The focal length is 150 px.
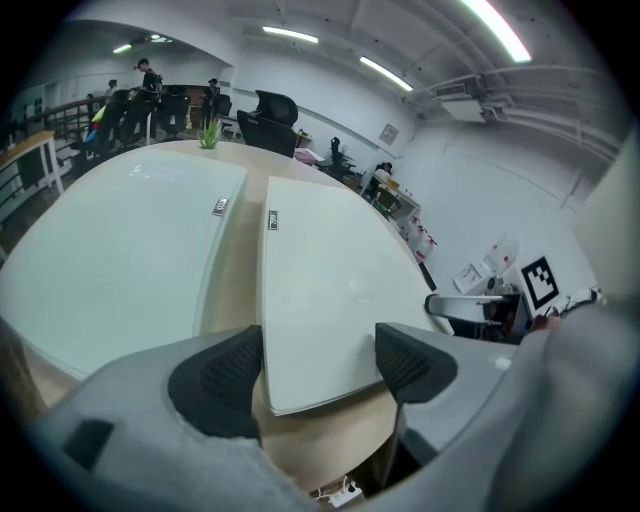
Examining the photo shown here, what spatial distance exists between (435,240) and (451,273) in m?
0.70

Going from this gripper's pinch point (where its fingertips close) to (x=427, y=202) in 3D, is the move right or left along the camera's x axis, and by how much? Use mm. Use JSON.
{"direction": "right", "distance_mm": 2265}

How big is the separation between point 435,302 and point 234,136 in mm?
5606

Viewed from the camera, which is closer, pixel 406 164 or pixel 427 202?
pixel 427 202

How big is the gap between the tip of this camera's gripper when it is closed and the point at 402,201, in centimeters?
402.2

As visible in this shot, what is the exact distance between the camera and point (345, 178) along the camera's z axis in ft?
13.99

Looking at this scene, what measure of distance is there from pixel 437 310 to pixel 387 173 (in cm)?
528.8

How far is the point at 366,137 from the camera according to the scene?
3.93 m

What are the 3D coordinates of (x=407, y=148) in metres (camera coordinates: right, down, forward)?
(2.765, -3.241, 3.830)

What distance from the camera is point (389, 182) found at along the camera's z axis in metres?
2.64

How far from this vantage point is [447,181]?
230.9 centimetres

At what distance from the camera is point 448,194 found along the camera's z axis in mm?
2255

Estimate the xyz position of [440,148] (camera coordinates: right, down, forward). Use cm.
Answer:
(284.6, -242.7, 258.3)

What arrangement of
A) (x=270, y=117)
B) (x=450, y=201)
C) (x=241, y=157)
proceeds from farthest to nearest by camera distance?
(x=450, y=201), (x=270, y=117), (x=241, y=157)

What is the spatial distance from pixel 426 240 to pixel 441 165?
195.6 cm

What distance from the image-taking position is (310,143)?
4.17m

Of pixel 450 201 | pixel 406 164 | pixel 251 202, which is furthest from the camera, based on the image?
pixel 406 164

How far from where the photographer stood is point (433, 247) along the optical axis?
2.32 metres

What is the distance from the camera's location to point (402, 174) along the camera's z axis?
12.478ft

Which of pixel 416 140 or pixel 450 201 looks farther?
pixel 416 140

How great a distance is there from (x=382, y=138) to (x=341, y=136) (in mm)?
1291

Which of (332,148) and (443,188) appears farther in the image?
(332,148)

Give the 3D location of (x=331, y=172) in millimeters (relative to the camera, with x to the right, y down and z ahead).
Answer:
(307, -2021, 3615)

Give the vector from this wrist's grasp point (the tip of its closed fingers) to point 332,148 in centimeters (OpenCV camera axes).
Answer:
(29.4, -245.0, 301.6)

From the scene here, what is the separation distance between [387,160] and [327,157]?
6.554 feet

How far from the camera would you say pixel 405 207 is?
328.1 centimetres
